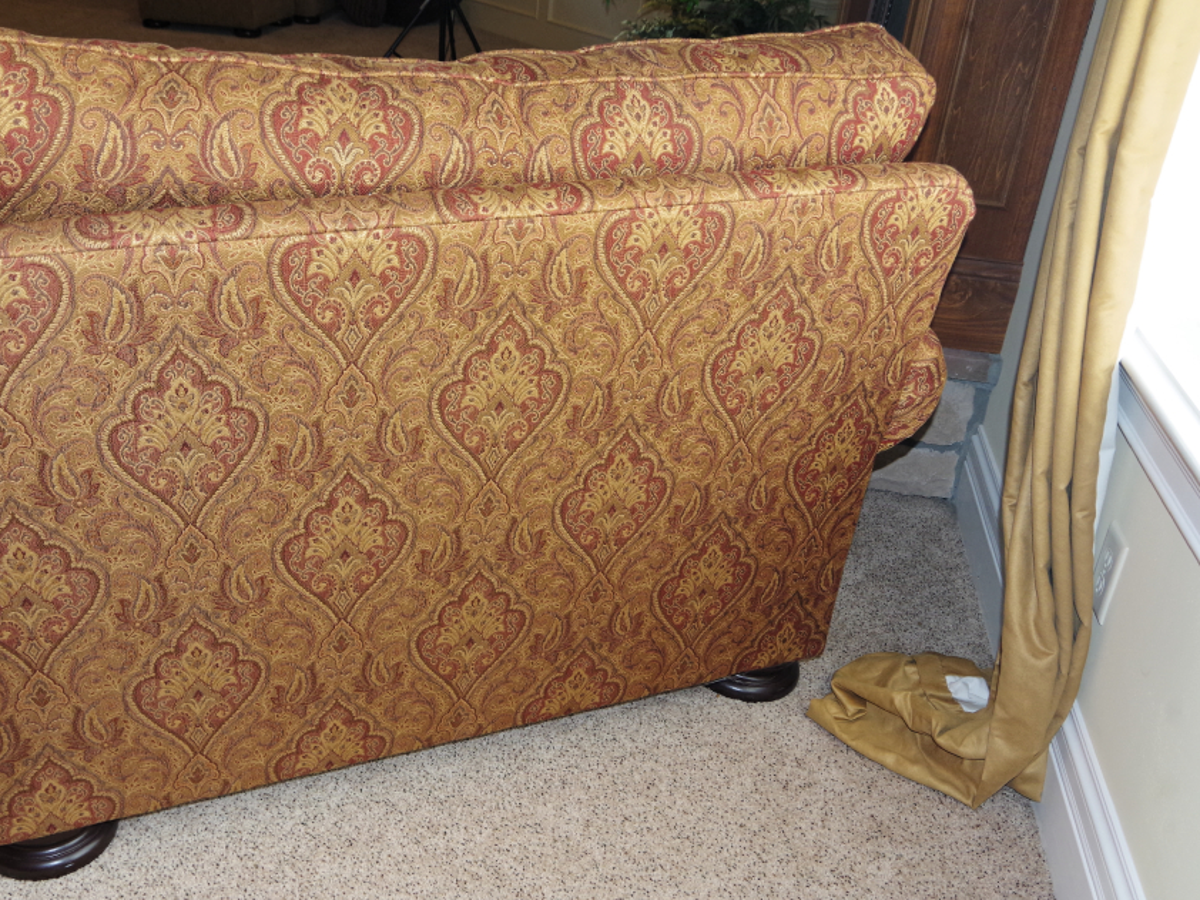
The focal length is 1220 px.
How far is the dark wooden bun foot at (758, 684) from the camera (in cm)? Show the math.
Edges: (707, 687), (799, 667)
Physical span ≈ 14.6 cm
Span in the image = sqrt((799 - 707)^2 + (687 - 667)^2) = 94 px
Depth = focal length * physical span / span in the image = 1220 * 14.6 / 94 = 189.5 cm
